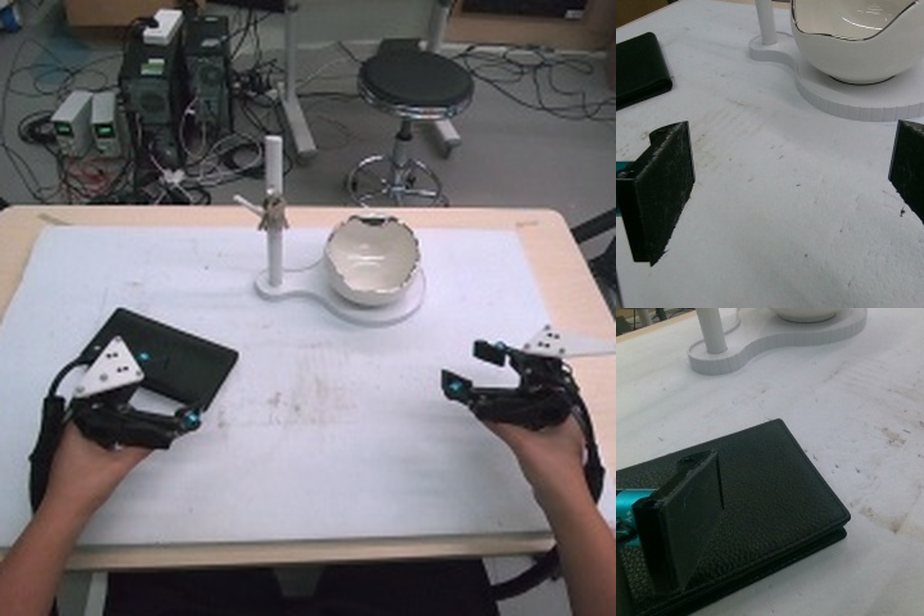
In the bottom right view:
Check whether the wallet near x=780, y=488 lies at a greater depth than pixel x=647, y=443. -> No
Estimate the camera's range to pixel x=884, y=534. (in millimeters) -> About 146 millimeters
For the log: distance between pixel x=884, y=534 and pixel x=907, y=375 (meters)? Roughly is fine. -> About 0.18 meters
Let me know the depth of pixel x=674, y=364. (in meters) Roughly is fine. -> About 0.31 meters
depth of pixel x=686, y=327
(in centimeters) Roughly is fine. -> About 38 centimeters
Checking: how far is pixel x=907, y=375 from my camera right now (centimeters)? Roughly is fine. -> About 26 centimeters
